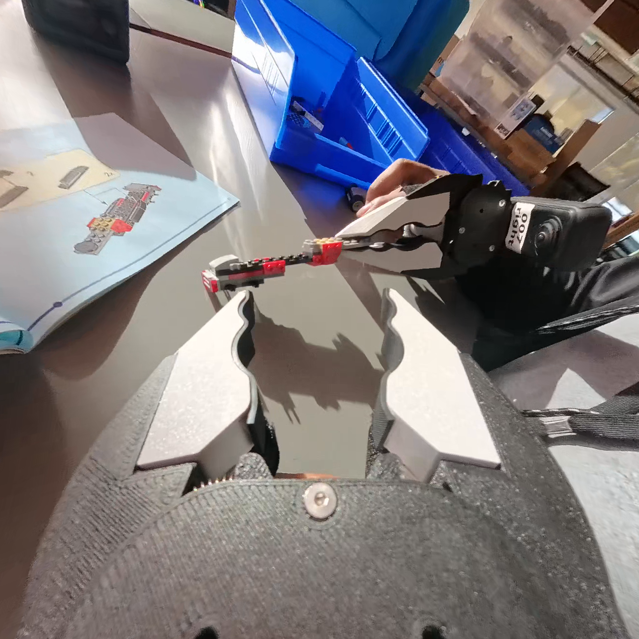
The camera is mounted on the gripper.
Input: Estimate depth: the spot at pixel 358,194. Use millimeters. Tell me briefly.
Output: Looks like 357 millimetres.
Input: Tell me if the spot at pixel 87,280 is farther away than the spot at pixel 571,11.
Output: no
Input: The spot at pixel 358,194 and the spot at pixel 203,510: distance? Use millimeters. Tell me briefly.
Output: ~375 millimetres
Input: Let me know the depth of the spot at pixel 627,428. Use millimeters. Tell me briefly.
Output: Depth: 180 millimetres.
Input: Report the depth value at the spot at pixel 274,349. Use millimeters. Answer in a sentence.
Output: The camera is 190 millimetres from the spot at pixel 274,349.
